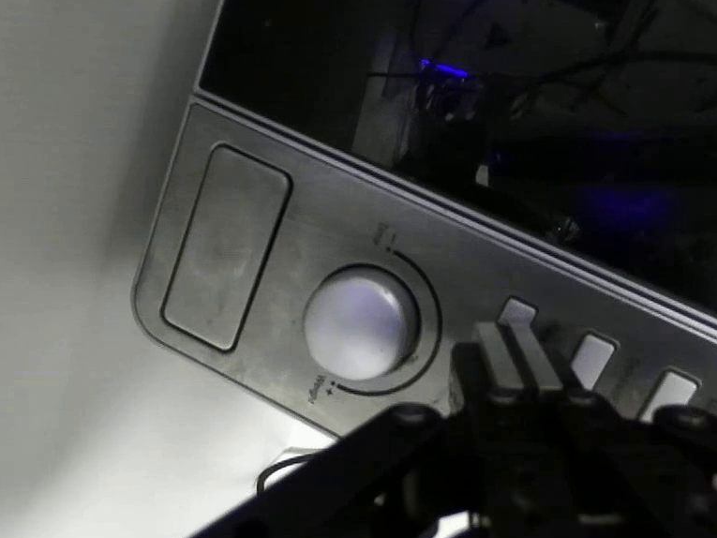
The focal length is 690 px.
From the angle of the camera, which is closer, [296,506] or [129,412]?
[296,506]

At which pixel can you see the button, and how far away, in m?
(517, 310), 0.182 m

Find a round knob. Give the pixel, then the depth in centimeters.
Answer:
[361, 323], 18.9 centimeters

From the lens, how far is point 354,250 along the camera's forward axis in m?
0.197

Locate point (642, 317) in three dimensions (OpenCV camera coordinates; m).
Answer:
(0.073, 0.012, 0.172)

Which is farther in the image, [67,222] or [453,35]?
[67,222]

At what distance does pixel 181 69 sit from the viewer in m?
0.229

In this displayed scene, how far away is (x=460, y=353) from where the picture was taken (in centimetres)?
16.2

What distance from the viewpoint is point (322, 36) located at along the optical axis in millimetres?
191

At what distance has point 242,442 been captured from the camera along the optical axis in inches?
20.15

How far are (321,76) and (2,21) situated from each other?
0.077 meters

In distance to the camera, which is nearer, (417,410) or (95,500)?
(417,410)

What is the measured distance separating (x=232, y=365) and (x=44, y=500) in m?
0.116

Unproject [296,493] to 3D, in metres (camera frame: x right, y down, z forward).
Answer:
(-0.009, 0.033, 0.099)

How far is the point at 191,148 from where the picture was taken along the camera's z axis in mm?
211

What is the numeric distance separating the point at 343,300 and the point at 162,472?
0.241m

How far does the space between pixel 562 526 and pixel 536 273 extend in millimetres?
100

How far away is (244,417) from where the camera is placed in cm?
48.9

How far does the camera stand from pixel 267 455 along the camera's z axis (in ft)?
2.018
